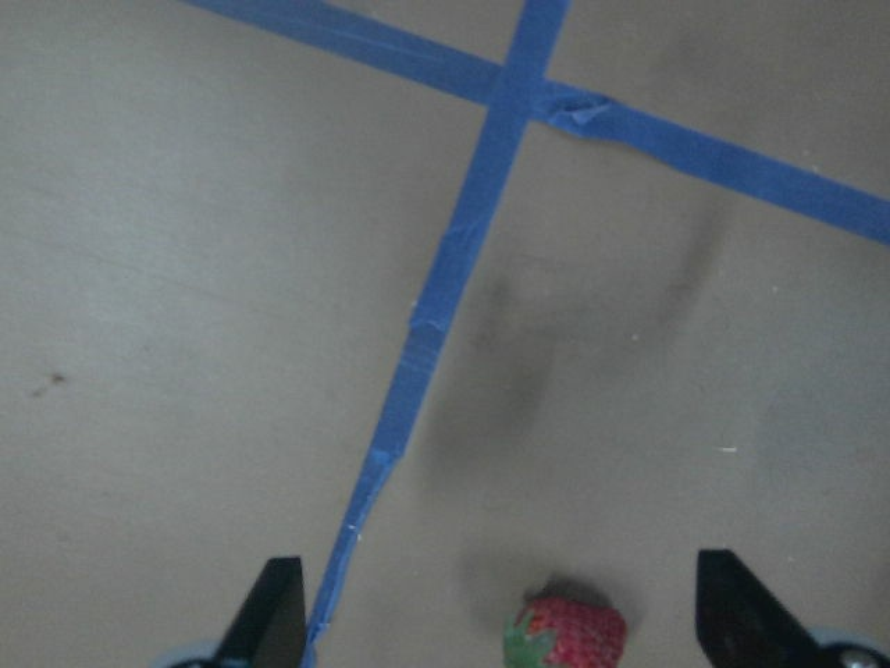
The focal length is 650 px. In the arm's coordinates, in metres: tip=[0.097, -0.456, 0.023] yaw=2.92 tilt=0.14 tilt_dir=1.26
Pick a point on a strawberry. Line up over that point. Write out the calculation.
Strawberry: pixel (558, 632)
Going straight down, the gripper lands at: (490, 509)
Gap right in the image ~ 0.018 m
Gap up in the image ~ -0.028 m
Image right, in the arm's axes = (cos(yaw), sin(yaw)) = (cos(2.92), sin(2.92)) = (-0.976, 0.220)
Image up, in the arm's axes = (-sin(yaw), cos(yaw)) = (-0.220, -0.976)
Move = gap right * image right + gap up * image up = 0.018 * (-0.976, 0.220) + (-0.028) * (-0.220, -0.976) = (-0.011, 0.031) m
Goal = tip + move = (0.097, -0.456) + (-0.011, 0.031) = (0.086, -0.425) m
Distance to move = sqrt((-0.011)**2 + 0.031**2) = 0.033 m
Lined up before the move (within 0.02 m)? 0.033 >= 0.02, so no
